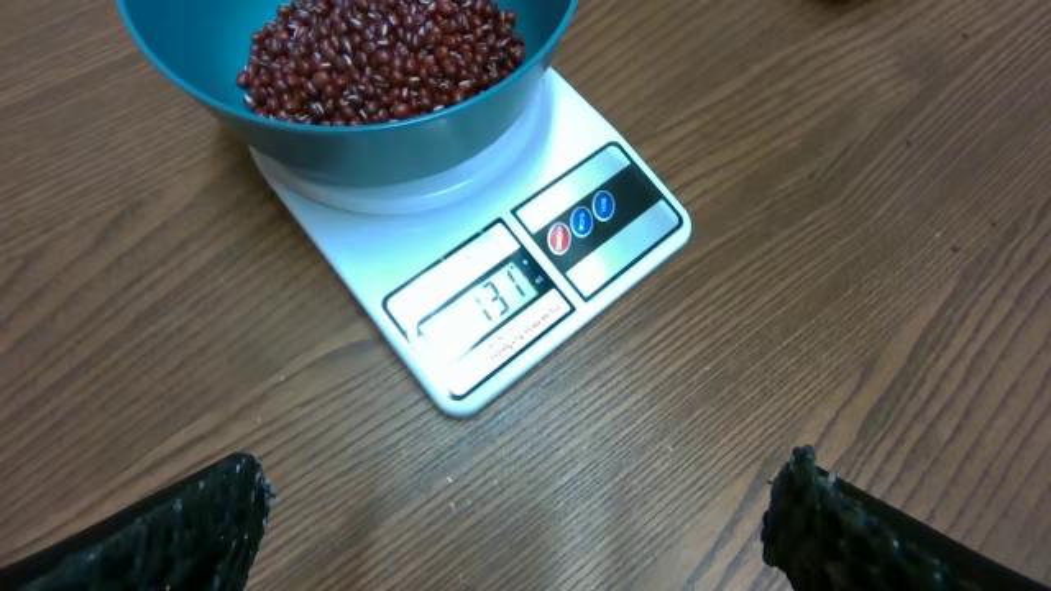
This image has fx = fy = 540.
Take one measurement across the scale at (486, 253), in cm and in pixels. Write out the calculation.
Real span ≈ 15.0 cm
Edge pixels: (352, 291), (592, 108)
Span in pixels = √((592 - 352)² + (291 - 108)²) = 302 px
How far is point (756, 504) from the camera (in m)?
0.231
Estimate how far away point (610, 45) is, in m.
0.319
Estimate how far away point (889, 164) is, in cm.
30.2
